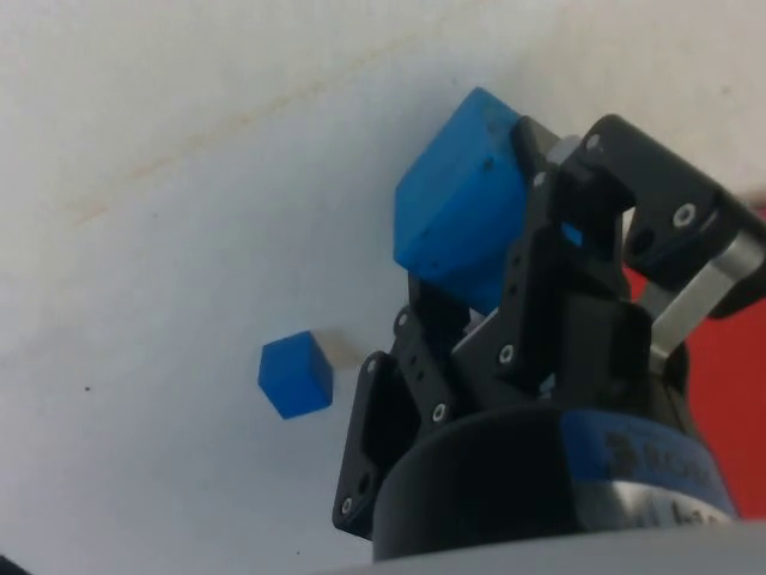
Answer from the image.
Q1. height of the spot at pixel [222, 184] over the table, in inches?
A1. 0.0 inches

